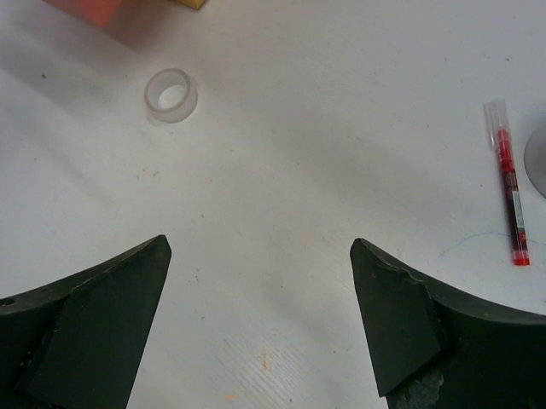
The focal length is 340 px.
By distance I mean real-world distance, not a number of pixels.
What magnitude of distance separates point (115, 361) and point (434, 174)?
0.272 meters

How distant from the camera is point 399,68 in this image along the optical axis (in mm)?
314

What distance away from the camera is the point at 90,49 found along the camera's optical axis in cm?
38.3

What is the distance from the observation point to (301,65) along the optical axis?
332mm

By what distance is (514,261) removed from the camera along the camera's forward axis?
10.09 inches

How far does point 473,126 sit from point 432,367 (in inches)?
10.87

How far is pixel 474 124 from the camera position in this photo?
0.289m

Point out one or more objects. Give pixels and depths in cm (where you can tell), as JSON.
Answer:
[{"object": "clear tape ring", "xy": [171, 95]}, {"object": "red pen", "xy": [509, 187], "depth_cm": 26.6}]

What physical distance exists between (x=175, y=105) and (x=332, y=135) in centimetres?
15.3

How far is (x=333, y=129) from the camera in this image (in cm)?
30.9

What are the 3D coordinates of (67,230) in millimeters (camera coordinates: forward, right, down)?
(326, -202, 21)

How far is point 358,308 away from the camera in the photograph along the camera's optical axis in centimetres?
26.6

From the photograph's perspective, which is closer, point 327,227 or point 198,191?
point 327,227

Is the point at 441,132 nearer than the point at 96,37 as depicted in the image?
Yes

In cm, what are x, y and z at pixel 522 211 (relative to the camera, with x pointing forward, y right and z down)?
(26.5, 20.0, 0.2)

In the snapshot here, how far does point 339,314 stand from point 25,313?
23.4 cm

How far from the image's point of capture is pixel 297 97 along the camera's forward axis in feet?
1.061

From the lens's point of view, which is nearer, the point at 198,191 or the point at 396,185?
the point at 396,185
